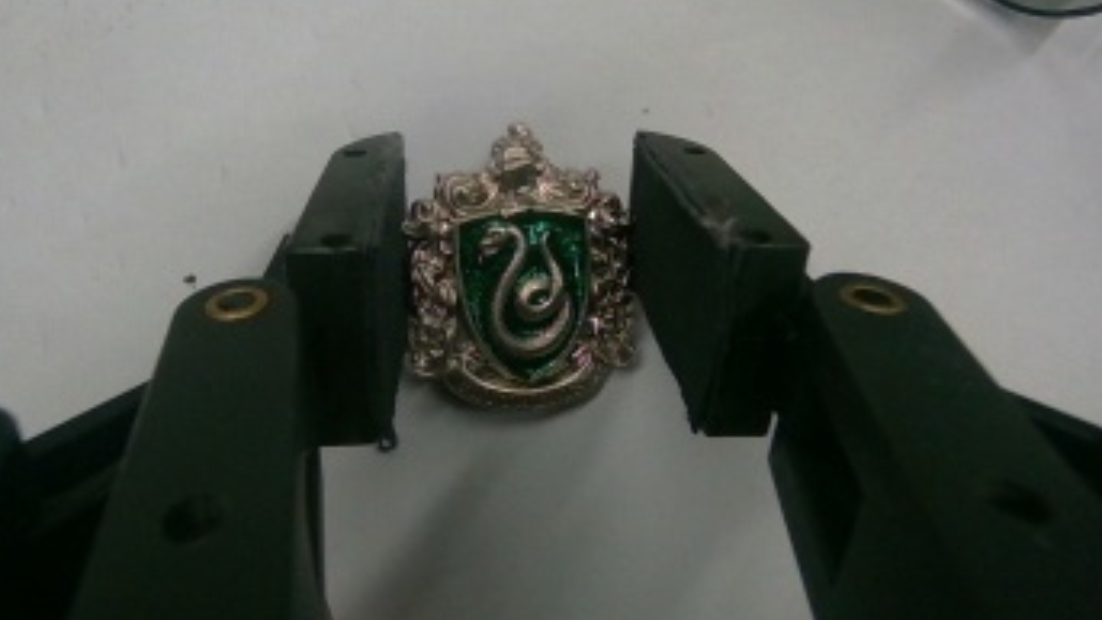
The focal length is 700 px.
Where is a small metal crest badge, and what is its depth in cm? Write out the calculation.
Position in the image: (522, 319)
Endpoints: (515, 126), (522, 406)
Size in the image = sqrt((522 - 515)^2 + (406 - 126)^2) = 280 px
Real size: about 3.9 cm
Distance = focal length * real size / size in the image = 700 * 3.9 / 280 = 9.8 cm
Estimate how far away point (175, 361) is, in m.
0.063
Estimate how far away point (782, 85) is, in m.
0.121
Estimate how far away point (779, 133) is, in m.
0.118
